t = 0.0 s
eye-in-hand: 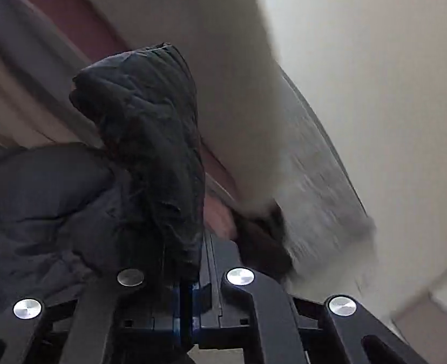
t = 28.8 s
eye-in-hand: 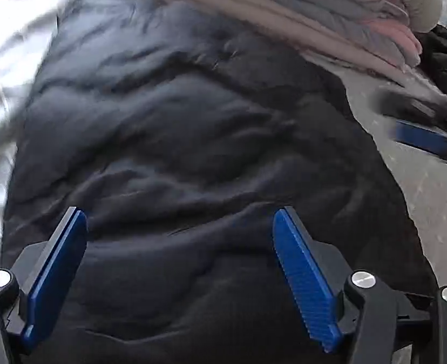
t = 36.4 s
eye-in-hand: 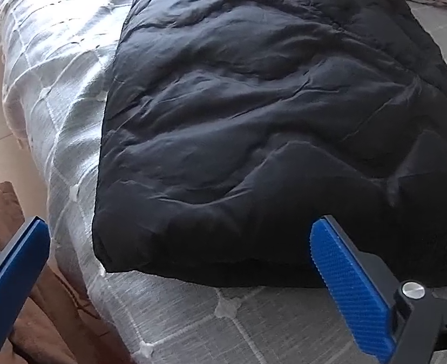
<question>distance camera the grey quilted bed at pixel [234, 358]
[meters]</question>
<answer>Roughly 0.20 m.</answer>
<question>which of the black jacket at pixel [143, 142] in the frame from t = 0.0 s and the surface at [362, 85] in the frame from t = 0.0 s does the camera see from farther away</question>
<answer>The surface at [362, 85] in the frame from t = 0.0 s.</answer>
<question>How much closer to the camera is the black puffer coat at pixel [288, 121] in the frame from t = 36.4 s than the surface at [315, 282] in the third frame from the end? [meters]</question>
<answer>1.81 m.</answer>
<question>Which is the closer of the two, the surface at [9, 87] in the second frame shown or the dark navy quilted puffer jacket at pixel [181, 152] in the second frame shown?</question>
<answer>The dark navy quilted puffer jacket at pixel [181, 152] in the second frame shown.</answer>
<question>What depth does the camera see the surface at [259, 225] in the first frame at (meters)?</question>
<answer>Roughly 1.30 m.</answer>
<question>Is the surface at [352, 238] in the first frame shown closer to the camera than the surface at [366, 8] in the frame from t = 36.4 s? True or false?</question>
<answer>False.</answer>
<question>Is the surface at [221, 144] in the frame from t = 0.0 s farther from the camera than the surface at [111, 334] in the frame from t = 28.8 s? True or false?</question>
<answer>True.</answer>
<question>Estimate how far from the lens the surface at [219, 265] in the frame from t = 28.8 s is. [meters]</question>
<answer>Roughly 0.14 m.</answer>
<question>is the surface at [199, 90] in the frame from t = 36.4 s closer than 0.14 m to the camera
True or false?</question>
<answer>False.</answer>
